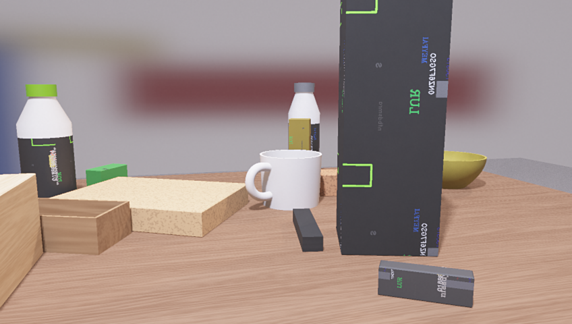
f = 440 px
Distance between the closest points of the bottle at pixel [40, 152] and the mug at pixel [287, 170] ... 19.8 cm
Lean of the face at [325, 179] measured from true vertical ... 1°
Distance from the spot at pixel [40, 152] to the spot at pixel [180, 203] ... 17.0 cm
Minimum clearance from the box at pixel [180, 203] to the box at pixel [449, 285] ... 17.3 cm
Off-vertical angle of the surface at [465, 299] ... 0°
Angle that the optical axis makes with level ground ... 9°
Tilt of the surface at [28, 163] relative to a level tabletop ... 90°
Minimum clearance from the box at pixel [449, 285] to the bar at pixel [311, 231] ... 7.5 cm
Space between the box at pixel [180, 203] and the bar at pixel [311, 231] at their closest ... 6.8 cm
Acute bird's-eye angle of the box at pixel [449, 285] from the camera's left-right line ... 18°
